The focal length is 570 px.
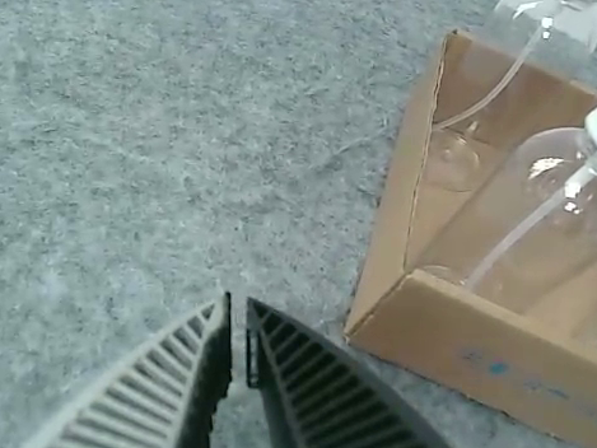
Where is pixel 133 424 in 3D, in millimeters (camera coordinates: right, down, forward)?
(-25, 30, 88)

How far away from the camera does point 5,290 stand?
19.8 cm

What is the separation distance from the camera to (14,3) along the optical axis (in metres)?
0.28

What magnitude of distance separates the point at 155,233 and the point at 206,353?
0.13m

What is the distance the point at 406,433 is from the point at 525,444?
166 mm

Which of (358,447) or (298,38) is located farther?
(298,38)

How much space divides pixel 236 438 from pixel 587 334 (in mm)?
168

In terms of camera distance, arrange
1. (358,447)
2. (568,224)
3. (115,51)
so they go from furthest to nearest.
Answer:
(115,51)
(568,224)
(358,447)

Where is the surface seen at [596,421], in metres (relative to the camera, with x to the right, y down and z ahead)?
(0.106, 0.071, 0.207)

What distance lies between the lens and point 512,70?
0.866 ft

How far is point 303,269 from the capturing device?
0.781 feet

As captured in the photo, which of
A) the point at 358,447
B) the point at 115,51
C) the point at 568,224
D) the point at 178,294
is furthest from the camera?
the point at 115,51

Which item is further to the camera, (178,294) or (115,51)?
(115,51)

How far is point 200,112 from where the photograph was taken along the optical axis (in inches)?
10.70

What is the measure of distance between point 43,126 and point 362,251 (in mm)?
145

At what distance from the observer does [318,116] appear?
0.964 ft

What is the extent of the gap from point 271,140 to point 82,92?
0.09 m

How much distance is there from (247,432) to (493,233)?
0.10 m

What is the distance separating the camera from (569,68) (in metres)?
0.26

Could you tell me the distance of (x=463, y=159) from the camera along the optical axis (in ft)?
0.99

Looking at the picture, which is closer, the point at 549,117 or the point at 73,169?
the point at 73,169

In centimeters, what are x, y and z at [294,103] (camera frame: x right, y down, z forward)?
(-0.2, -6.2, 29.4)

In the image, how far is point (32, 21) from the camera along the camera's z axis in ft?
0.90
